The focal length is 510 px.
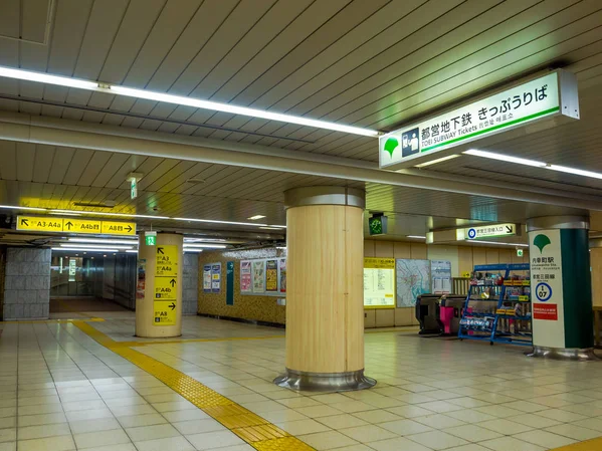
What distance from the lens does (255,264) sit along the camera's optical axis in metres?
18.7

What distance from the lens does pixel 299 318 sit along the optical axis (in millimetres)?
7484

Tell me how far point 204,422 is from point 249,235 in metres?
10.9

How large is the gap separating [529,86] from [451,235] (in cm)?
1104

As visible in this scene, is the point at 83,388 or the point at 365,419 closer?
the point at 365,419

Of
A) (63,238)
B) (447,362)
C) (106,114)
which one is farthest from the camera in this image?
(63,238)

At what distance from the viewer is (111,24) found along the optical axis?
3286mm

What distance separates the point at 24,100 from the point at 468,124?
3.95 m

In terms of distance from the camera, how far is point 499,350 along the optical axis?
38.7 feet

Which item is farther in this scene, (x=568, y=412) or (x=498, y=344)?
(x=498, y=344)

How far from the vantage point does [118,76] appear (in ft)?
13.4

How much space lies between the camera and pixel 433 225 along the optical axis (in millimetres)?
13777

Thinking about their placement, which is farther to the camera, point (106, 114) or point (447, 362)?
point (447, 362)

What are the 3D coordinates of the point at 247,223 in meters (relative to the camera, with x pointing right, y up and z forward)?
(-1.42, 0.05, 13.48)

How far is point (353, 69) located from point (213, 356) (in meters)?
7.80

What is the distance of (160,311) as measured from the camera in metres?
14.3

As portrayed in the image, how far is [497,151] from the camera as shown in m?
6.25

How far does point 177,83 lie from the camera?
4.27m

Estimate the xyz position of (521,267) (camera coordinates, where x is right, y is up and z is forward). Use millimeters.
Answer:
(5667, -1087, 13060)

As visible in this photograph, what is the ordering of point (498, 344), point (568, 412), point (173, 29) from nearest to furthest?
1. point (173, 29)
2. point (568, 412)
3. point (498, 344)

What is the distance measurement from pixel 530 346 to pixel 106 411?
1034 centimetres

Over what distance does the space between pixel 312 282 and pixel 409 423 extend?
256 cm

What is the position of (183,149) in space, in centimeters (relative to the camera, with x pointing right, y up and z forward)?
(-137, 89, 593)
